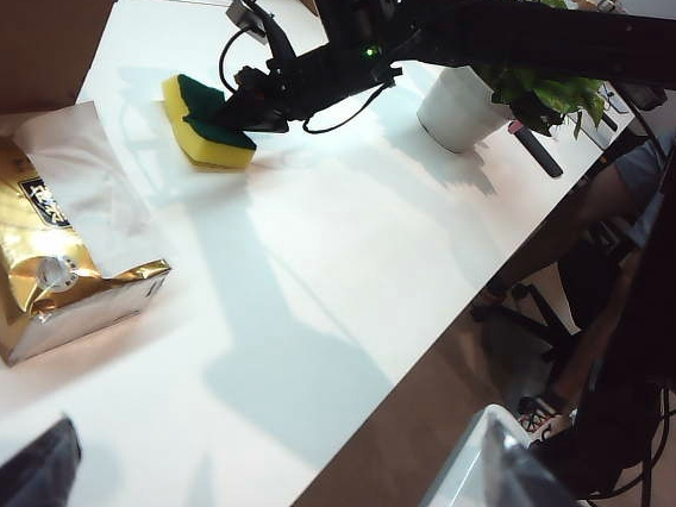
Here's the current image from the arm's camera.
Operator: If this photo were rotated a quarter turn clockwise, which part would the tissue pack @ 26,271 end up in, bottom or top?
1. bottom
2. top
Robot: 2
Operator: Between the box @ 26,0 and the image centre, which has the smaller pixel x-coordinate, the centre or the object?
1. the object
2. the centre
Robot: 1
